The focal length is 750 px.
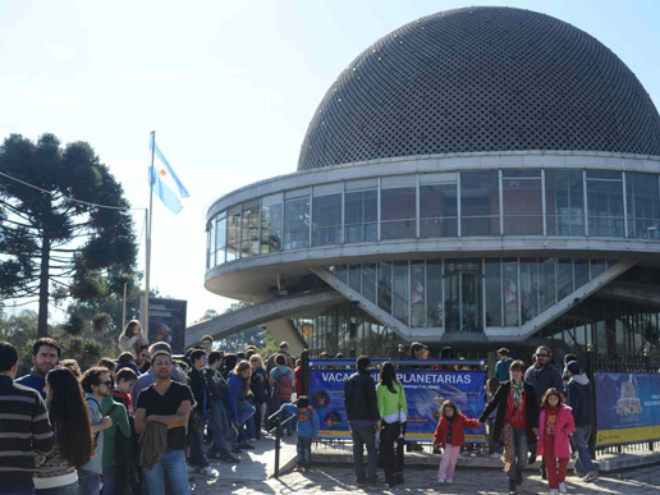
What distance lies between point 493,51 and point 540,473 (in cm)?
2118

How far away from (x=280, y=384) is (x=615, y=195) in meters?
13.6

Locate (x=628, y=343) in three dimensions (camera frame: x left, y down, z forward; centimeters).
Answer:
(-1029, 331, 2560)

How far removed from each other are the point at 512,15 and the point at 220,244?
1458 centimetres

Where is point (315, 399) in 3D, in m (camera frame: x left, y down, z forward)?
(0.19, 1.98, 9.71)

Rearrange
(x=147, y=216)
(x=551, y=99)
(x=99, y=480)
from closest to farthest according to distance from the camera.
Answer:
(x=99, y=480) < (x=147, y=216) < (x=551, y=99)

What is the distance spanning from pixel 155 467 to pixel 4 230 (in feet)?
85.1

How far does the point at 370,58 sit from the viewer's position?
30.1 metres

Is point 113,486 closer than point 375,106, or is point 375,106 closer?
point 113,486

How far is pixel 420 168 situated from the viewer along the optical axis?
21.7 m

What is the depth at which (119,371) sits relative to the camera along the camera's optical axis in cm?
631

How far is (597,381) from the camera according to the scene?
8845 millimetres

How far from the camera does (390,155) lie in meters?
26.0

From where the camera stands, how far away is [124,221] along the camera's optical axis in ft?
99.4

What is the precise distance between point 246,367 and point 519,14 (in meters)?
24.2

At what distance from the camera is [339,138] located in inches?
1121

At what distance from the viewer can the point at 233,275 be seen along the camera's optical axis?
26.7 metres

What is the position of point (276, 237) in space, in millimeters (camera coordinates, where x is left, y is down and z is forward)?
(1704, -329, 23991)

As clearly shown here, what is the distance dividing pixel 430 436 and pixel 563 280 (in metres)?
13.7

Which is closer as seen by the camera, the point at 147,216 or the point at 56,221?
the point at 147,216

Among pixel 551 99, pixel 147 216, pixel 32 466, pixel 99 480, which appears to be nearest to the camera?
pixel 32 466

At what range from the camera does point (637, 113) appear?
27.9 m

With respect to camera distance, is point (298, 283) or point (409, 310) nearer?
point (409, 310)
